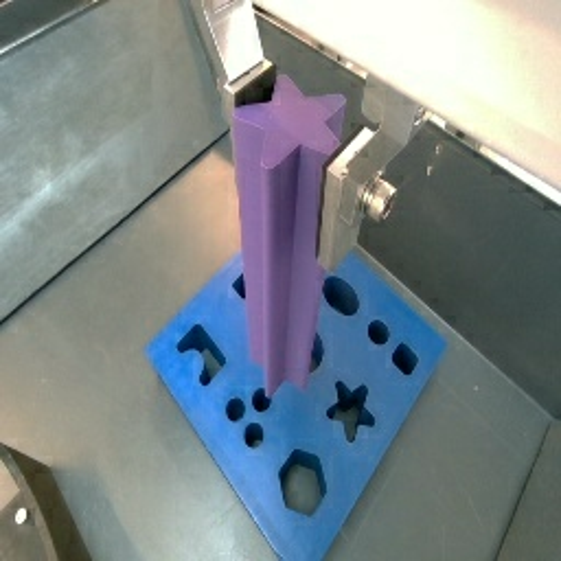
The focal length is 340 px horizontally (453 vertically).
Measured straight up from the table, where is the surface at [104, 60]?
0.133 m.

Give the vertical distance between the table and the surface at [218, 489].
0.000 m.

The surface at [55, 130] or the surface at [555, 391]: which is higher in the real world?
The surface at [55, 130].

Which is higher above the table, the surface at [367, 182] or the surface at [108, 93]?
The surface at [367, 182].

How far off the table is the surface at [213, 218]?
0.000 m.

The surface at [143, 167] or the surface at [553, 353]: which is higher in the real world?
The surface at [553, 353].

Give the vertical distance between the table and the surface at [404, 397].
0.048 m.

